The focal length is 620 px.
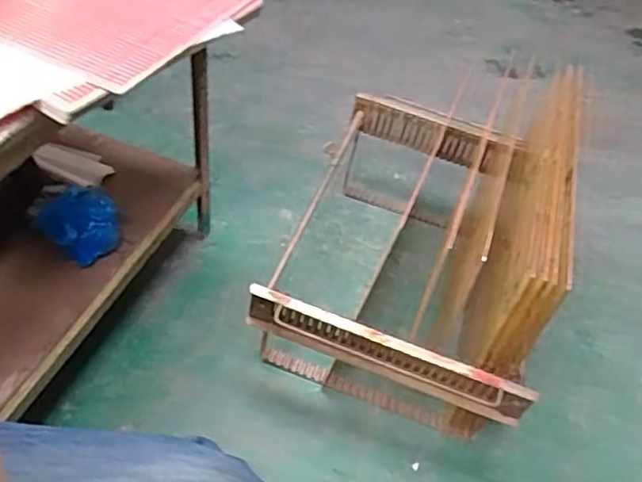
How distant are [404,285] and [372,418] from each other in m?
0.276

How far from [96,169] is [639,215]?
3.749ft

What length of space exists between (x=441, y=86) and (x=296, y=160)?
57.6 cm

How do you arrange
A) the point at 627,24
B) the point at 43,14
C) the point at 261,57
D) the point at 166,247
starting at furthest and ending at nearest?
1. the point at 627,24
2. the point at 261,57
3. the point at 166,247
4. the point at 43,14

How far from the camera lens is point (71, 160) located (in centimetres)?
103.0

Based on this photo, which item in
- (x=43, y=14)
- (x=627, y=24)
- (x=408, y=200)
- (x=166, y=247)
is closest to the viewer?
(x=43, y=14)

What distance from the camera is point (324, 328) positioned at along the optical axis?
0.869m

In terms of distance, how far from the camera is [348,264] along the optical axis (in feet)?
3.931

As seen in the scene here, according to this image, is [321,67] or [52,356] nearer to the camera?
[52,356]

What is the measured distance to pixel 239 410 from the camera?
0.966 meters

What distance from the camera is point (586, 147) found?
1.497 metres

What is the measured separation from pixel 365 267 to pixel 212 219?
0.310 m

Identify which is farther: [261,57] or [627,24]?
[627,24]

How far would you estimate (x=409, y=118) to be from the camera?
116.7cm

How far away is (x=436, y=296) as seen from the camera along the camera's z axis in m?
1.139

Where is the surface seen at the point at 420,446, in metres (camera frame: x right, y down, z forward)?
(0.156, 0.323, 0.976)

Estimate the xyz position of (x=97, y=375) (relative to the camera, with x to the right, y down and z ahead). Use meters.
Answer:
(-0.353, 0.212, 0.983)

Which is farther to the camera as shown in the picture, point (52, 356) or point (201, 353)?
point (201, 353)

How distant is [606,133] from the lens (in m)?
1.530

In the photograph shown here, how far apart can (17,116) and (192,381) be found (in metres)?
0.516

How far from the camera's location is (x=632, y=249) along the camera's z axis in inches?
51.46

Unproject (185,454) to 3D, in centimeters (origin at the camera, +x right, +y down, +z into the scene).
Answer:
(-10.2, 16.1, 46.7)

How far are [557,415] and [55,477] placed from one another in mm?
866
